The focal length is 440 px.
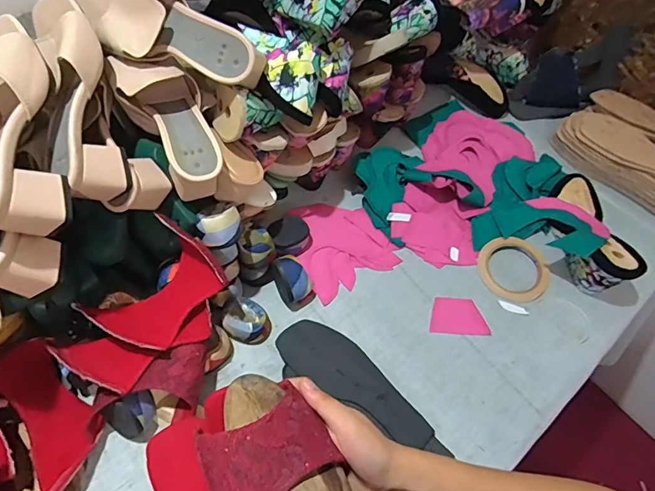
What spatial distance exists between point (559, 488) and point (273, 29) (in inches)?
23.36

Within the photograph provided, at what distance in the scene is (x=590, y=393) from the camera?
135.9 cm

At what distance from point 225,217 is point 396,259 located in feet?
0.910

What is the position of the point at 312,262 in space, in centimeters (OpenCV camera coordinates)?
(-2.2, 2.4, 64.7)

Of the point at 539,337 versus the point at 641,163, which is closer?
the point at 539,337

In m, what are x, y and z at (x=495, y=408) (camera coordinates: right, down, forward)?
(0.207, 0.201, 0.562)

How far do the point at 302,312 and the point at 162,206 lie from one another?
9.29 inches

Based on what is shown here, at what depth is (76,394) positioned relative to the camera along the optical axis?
0.527 m

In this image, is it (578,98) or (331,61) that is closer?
(331,61)

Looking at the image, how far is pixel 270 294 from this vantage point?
2.058 feet

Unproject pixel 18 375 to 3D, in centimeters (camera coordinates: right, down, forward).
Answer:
(-34.1, 14.4, 48.0)

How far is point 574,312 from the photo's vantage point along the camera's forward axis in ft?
2.135

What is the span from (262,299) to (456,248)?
1.004 feet

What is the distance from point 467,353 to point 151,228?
1.453 feet

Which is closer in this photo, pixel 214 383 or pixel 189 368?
pixel 189 368

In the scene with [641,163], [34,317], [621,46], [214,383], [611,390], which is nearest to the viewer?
[34,317]

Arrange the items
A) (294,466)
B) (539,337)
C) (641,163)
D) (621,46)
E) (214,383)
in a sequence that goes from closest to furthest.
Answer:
1. (294,466)
2. (214,383)
3. (539,337)
4. (641,163)
5. (621,46)

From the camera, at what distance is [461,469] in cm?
37.4

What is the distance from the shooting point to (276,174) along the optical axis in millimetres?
630

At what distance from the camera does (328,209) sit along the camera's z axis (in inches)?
27.88

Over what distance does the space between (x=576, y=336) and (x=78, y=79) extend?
695 millimetres

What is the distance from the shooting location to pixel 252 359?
578 millimetres

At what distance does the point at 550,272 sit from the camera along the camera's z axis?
680mm
